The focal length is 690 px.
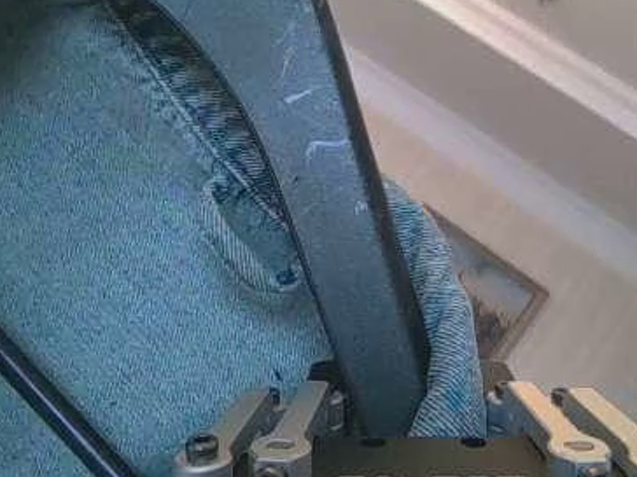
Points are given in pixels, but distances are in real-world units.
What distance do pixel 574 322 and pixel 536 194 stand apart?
71.1 centimetres

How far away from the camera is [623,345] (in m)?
3.48

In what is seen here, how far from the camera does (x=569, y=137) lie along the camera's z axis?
304.1 centimetres

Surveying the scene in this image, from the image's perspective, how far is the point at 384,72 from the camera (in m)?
3.82

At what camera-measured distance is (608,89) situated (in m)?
2.67

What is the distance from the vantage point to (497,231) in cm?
363.2

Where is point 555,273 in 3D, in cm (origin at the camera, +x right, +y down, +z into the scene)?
(126.7, 18.6, 356.8)

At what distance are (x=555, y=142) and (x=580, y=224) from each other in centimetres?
62.6

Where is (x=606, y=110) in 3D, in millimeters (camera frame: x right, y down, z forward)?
(1169, -520, 2675)

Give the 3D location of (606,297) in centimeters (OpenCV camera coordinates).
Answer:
(152.7, 31.6, 352.2)

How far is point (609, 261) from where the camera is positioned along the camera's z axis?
3552 mm

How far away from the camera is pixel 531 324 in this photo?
11.596 feet

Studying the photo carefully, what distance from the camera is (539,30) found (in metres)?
2.68

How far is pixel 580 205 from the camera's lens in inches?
140.58
